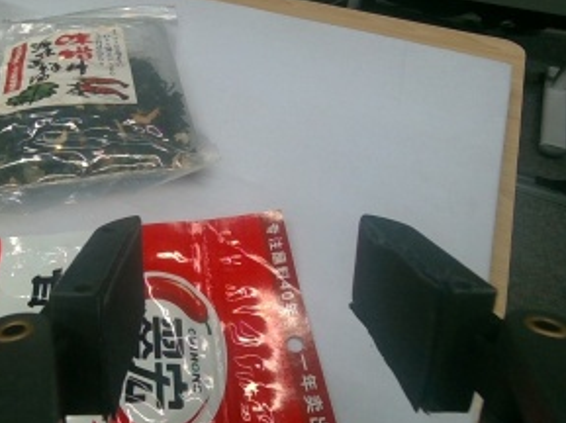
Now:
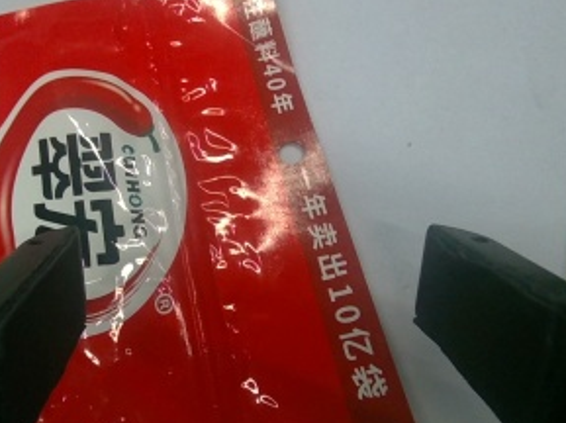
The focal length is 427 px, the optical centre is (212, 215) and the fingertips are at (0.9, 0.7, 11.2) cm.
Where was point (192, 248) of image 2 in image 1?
[229, 404]
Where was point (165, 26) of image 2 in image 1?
[218, 248]
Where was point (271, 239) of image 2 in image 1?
[279, 403]
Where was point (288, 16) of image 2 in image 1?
[297, 251]
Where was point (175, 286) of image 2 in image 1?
out of view
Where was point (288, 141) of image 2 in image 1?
[293, 336]
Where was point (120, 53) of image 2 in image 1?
[189, 264]
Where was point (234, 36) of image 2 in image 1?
[261, 260]
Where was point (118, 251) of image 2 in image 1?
[182, 401]
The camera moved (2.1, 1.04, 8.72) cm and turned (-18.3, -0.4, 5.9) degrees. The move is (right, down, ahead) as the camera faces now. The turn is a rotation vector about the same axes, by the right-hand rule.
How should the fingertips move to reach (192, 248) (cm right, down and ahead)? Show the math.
Match in image 1: (229, 404)
Lens distortion: small
Corrected for the turn = (229, 404) rotated by (18.3, 0.4, -5.9) degrees = (242, 254)
Parallax in x = 242 − 192 = 50 px
Pixels from centre = 242 − 212 = 30 px
Depth = (focal length × move right − pixels from centre × move ahead) / parallax = (427 × 2.1 − 30 × 8.72) / 50 = (896.7 − 261.6) / 50 = 635.1 / 50 = 12.7 cm
Right of the camera = (x − centre x) × depth / focal length = (192 − 212) × 12.7 / 427 = -0.6 cm
Down from the camera = (y − centre y) × depth / focal length = (248 − 215) × 12.7 / 427 = 1.0 cm
From the fingertips = (right, down, depth) − fingertips = (-0.6, 1.0, 12.7) − (0.9, 0.7, 11.2) = (-1.5, 0.3, 1.5) cm
Between the fingers? maybe
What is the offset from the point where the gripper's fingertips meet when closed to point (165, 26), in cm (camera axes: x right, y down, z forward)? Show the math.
Match in image 1: (218, 248)
Lens distortion: small
Corrected for the turn = (218, 248) rotated by (18.3, 0.4, -5.9) degrees = (217, 109)
Parallax in y = 109 − 26 = 83 px
Pixels from centre = 109 − 215 = -106 px
Depth = (focal length × move down − pixels from centre × move ahead) / parallax = (427 × 1.04 − (-106) × 8.72) / 83 = (444.08 − (-924.32)) / 83 = 1368.4 / 83 = 16.5 cm
Right of the camera = (x − centre x) × depth / focal length = (165 − 212) × 16.5 / 427 = -1.8 cm
Down from the camera = (y − centre y) × depth / focal length = (26 − 215) × 16.5 / 427 = -7.3 cm
From the fingertips = (right, down, depth) − fingertips = (-1.8, -7.3, 16.5) − (0.9, 0.7, 11.2) = (-2.7, -8.0, 5.3) cm
Between the fingers? no
